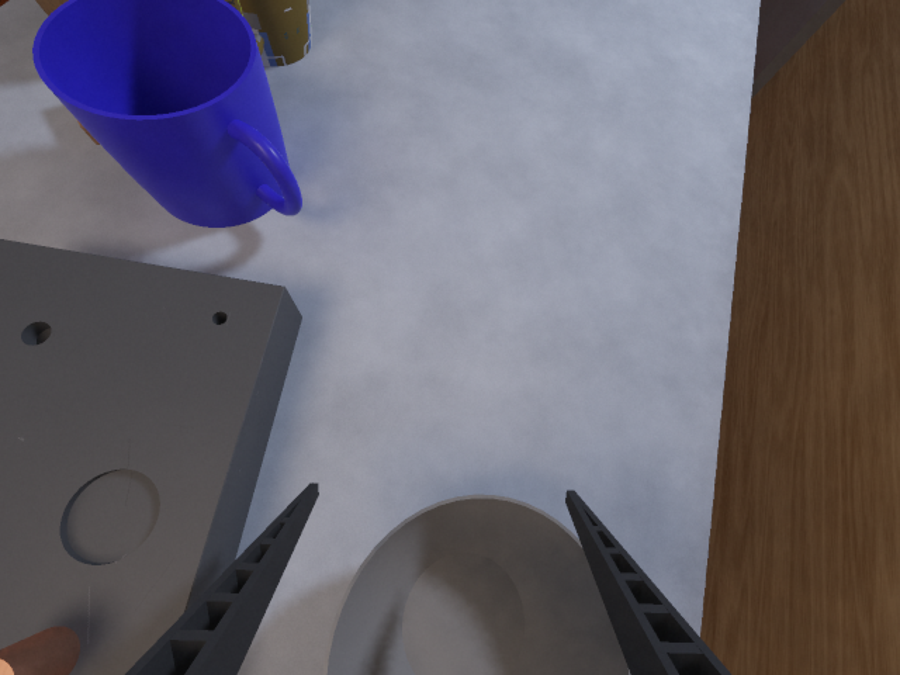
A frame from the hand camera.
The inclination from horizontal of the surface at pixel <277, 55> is 81°.
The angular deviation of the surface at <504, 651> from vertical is 90°.
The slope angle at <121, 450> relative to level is 0°.
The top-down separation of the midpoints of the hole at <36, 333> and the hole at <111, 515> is 3.7 inches.
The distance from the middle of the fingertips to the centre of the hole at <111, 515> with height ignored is 5.4 inches.
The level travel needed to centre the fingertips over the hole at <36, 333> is 7.9 inches.
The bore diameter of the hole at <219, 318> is 0.3 inches.
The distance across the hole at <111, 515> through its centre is 1.4 inches.
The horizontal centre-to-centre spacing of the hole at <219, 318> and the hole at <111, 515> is 3.7 inches.
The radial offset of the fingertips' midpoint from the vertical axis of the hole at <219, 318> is 5.4 inches.
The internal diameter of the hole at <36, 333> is 0.5 inches.
